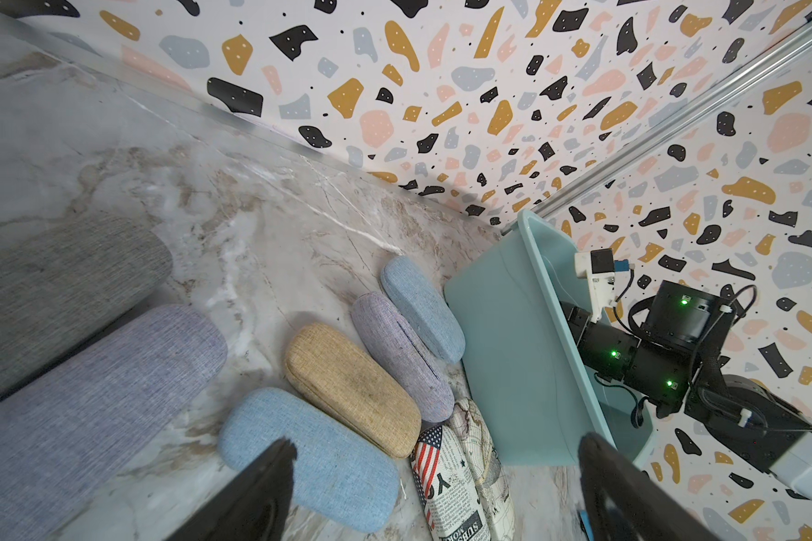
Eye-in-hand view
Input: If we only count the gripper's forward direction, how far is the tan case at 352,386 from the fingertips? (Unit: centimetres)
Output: 15.1
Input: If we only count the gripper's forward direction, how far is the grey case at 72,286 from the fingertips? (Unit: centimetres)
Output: 9.9
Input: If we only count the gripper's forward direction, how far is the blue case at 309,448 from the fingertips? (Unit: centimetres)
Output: 9.8
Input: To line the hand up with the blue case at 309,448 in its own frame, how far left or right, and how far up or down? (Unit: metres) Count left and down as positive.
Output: (+0.098, +0.133)
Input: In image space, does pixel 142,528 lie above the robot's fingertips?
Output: no
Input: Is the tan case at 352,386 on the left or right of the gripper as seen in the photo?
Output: left
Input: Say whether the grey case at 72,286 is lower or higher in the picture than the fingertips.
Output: higher
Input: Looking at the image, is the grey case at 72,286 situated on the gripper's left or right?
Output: left
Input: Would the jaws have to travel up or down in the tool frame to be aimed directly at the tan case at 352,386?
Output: down
